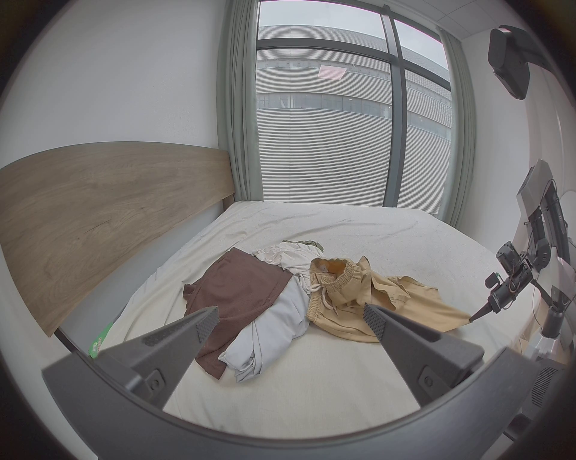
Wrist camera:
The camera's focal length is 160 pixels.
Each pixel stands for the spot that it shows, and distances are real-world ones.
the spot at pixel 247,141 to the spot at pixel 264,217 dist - 697 millimeters
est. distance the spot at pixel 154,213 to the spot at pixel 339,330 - 753 millimeters
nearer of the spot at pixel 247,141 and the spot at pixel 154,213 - the spot at pixel 154,213
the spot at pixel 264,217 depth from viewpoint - 1020 millimeters
